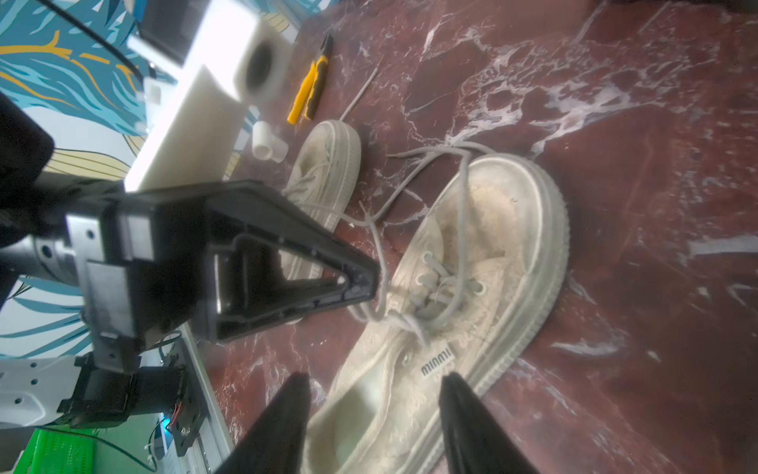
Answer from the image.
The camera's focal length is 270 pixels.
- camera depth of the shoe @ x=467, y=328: 165 mm
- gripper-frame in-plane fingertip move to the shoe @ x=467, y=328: right: 58 mm, then down: 35 mm
